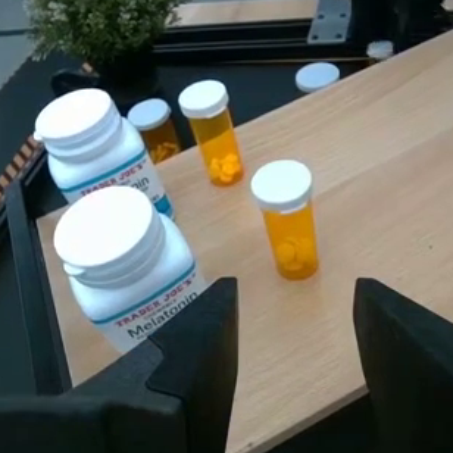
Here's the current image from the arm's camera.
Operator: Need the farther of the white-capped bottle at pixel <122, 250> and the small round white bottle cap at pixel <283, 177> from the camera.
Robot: The small round white bottle cap.
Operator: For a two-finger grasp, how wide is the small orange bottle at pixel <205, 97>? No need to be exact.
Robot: 23 mm.
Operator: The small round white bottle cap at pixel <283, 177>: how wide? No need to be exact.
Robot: 26 mm.
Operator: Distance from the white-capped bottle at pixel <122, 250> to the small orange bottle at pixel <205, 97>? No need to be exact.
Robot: 122 mm.
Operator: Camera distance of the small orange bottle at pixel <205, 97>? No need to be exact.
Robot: 259 mm.
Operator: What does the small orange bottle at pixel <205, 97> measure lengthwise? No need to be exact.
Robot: 65 mm.
